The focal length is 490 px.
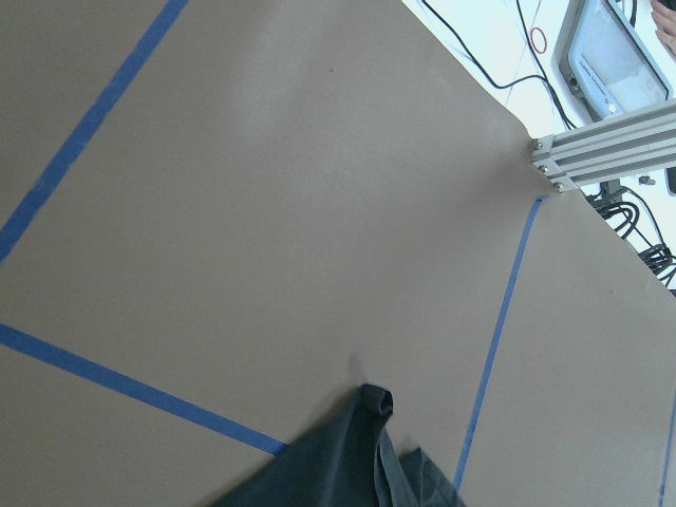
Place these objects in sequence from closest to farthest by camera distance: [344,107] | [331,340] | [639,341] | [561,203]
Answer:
[331,340], [344,107], [561,203], [639,341]

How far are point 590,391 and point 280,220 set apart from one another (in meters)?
0.437

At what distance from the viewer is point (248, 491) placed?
32.2 centimetres

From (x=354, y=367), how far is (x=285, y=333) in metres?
0.067

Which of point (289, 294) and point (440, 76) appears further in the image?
point (440, 76)

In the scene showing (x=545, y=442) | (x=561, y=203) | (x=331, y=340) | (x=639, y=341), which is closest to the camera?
(x=331, y=340)

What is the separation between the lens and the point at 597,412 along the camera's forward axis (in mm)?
576

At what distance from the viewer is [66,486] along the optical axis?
0.271 metres

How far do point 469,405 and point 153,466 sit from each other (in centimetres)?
28.2

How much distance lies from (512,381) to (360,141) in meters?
0.283

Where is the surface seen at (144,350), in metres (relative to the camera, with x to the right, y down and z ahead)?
(-0.119, 0.058, 0.302)

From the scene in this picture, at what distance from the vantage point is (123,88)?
12.28 inches

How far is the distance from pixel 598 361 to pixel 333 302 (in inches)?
15.25

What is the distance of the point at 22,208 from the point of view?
0.275 meters

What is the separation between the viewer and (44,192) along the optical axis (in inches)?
11.10

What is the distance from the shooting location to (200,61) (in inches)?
13.47

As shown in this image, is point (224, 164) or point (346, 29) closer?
point (224, 164)

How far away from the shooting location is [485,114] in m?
0.510

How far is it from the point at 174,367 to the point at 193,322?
3.0 cm

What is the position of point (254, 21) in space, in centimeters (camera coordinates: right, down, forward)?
(-6.4, -17.7, 36.9)

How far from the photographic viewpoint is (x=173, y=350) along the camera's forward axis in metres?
0.312

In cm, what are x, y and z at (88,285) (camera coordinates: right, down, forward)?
(-14.8, 1.7, 29.0)

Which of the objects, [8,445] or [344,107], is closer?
[8,445]
